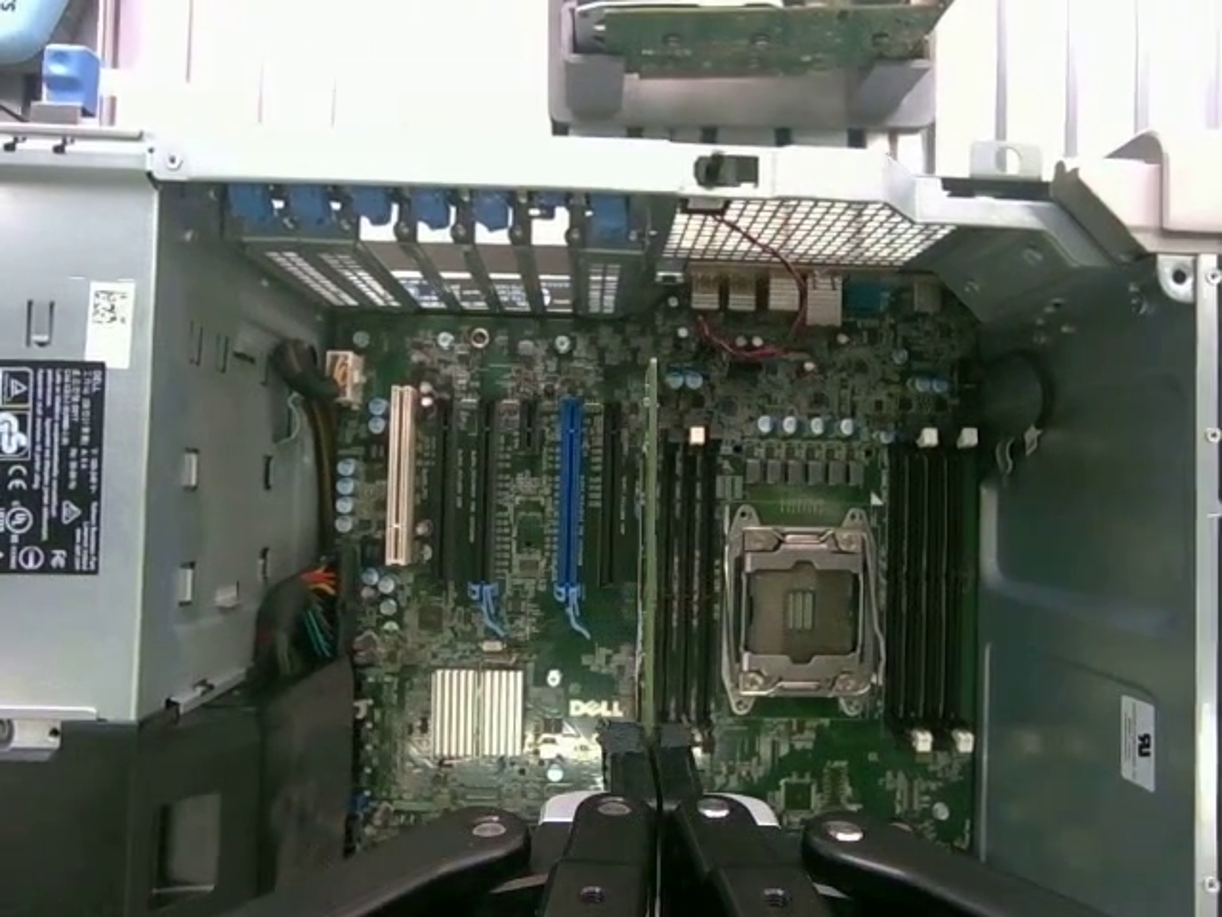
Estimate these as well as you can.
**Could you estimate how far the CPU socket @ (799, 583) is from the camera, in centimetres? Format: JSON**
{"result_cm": 37.5}

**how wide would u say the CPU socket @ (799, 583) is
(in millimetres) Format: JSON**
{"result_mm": 74}

